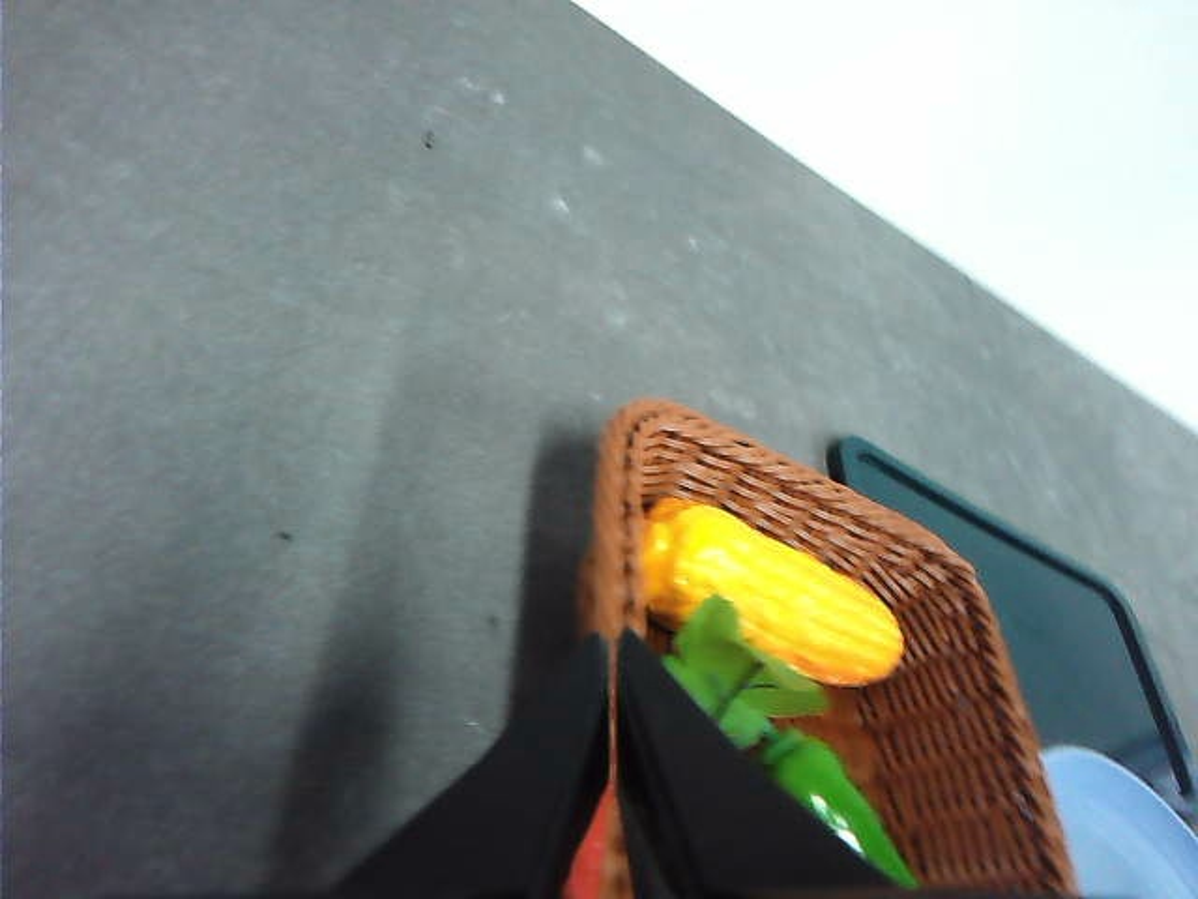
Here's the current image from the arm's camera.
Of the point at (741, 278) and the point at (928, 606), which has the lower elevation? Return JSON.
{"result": "point at (741, 278)"}
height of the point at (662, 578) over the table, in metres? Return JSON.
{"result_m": 0.048}
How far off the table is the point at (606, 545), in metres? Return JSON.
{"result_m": 0.064}
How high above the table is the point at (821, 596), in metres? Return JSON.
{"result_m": 0.058}
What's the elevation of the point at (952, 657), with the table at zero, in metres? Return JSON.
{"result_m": 0.048}
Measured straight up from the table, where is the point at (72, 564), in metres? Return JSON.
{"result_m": 0.000}
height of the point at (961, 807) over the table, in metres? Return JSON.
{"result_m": 0.038}
